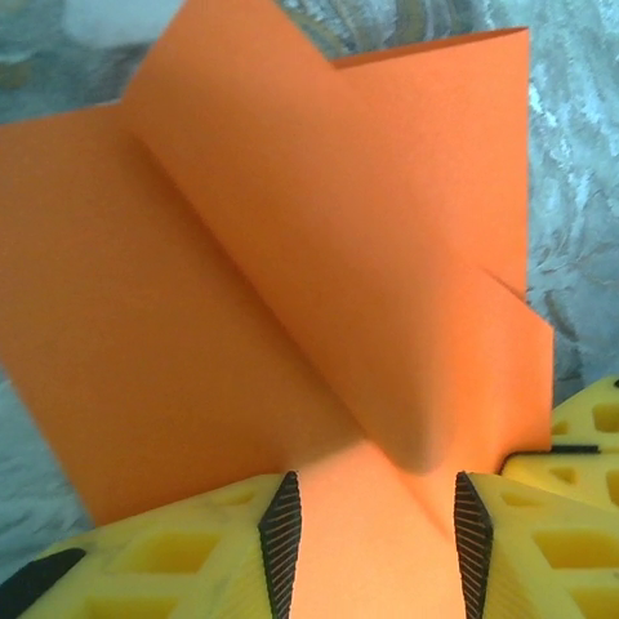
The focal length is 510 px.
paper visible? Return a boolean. True
